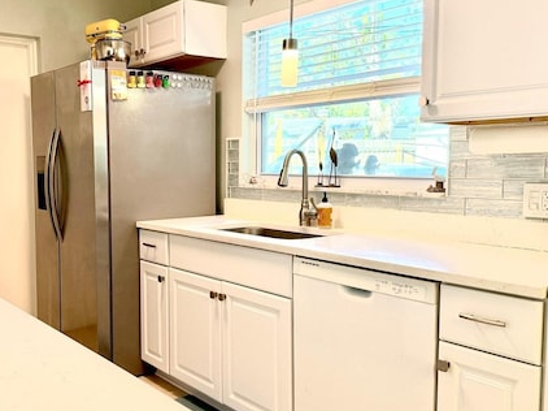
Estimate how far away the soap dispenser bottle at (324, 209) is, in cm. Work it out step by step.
Opposite edges: (325, 191), (325, 227)
Physical size ≈ 17.3 cm
Size in pixels = 227 − 191 = 36 px
Focal length ≈ 570 px
Distance from the camera = focal length × physical size / size in pixels = 570 × 17.3 / 36 = 273.9 cm
